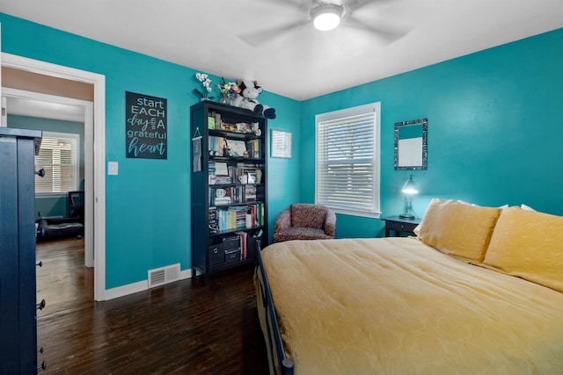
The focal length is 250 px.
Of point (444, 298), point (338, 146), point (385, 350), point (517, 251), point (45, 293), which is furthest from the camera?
point (338, 146)

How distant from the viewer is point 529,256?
1.55 metres

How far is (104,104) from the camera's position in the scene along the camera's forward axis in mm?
2566

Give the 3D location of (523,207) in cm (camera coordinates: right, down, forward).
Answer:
(196, 16, 204)

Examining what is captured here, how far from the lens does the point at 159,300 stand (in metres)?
2.60

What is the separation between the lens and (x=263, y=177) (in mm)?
3654

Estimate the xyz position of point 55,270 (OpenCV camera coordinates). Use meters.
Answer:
(-3.02, 1.12, 3.39)

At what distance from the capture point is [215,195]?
10.7ft

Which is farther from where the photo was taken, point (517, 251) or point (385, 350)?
point (517, 251)

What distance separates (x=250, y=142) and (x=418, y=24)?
235 cm

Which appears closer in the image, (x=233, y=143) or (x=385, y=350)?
(x=385, y=350)

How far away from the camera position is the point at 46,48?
2287 mm

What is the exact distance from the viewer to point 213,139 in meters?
3.19

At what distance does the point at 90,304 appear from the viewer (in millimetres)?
2525

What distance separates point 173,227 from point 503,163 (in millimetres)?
3696

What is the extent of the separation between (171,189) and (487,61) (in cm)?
378

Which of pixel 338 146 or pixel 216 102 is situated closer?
pixel 216 102

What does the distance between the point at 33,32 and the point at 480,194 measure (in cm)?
459

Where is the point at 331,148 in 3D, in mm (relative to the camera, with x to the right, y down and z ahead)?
(821, -639, 4176)

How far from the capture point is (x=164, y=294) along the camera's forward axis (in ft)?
8.99

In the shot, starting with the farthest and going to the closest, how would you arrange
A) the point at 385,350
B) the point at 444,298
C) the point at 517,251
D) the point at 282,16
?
the point at 282,16
the point at 517,251
the point at 444,298
the point at 385,350

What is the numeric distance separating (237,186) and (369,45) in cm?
227

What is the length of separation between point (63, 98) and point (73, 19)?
1.57 meters
